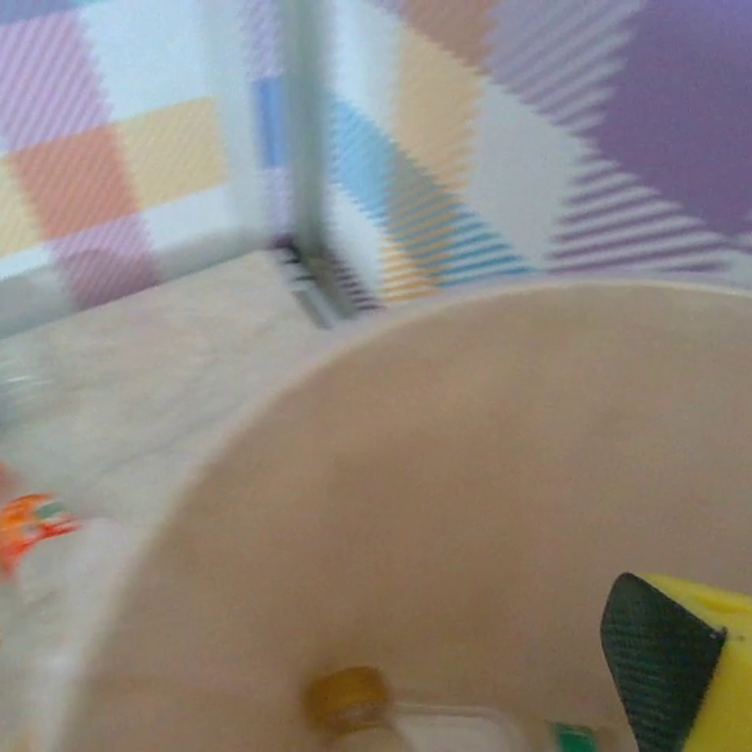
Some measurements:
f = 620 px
Along the tool axis, the bin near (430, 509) sits beyond the tool tip by 4.7 inches.
